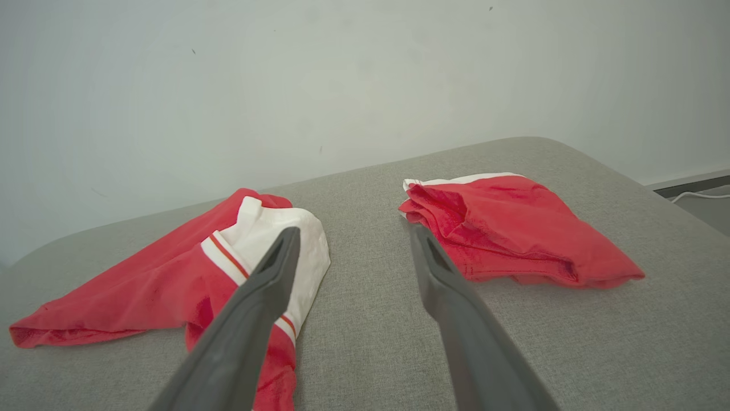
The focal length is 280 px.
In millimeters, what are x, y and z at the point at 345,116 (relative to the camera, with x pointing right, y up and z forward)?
(-41, 188, 600)

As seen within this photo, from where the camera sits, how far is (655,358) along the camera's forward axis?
0.586 feet

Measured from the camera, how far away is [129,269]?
32.9cm

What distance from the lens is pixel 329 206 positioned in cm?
38.1

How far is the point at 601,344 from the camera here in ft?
0.631

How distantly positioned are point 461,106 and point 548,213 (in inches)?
16.48

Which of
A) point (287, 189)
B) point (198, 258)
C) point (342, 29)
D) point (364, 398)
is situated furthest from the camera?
point (342, 29)

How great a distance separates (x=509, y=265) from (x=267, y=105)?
54.4 cm

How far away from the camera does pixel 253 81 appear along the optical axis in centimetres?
55.3

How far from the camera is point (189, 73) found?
53.7cm

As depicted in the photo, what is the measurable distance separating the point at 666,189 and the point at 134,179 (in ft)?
4.631

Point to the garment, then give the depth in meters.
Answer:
(143, 291), 0.243 meters

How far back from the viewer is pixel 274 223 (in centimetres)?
26.0

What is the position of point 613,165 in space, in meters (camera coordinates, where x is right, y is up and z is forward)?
(0.650, 0.100, 0.710)

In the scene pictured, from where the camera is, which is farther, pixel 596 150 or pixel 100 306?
pixel 596 150

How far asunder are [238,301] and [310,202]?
1.100ft

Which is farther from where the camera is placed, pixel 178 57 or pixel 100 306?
pixel 178 57

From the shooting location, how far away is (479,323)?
0.070m
